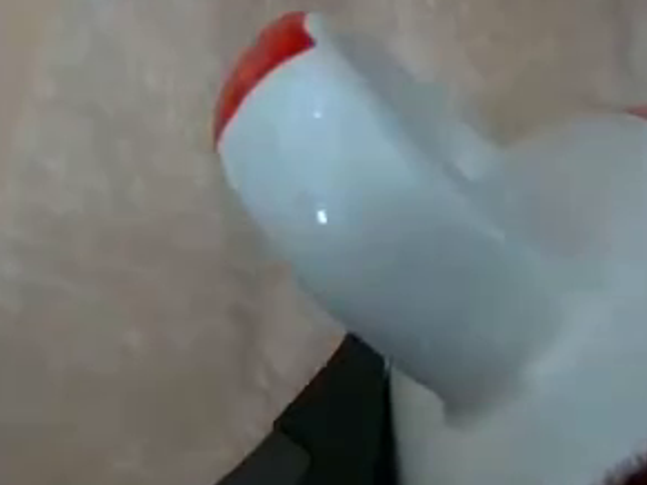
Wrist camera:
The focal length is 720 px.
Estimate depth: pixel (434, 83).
Along the camera's viewing axis, pixel (434, 83) is 18.6 centimeters out.
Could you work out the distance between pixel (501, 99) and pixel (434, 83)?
Straight-line distance, pixel (501, 99) to pixel (434, 83): 1.8 centimeters.
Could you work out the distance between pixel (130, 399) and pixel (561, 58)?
A straight line from pixel (130, 399) to pixel (561, 58) would be 14.2 centimeters long.
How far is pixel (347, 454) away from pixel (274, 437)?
A string stretched from pixel (347, 454) to pixel (274, 437) would measure 0.8 centimeters.
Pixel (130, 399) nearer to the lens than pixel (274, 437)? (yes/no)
no
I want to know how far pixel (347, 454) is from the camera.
From the lens, pixel (347, 454) is about 6.8 centimeters away.
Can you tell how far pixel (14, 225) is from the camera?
In this image, the depth of pixel (14, 225) is roughly 18.9 centimeters.
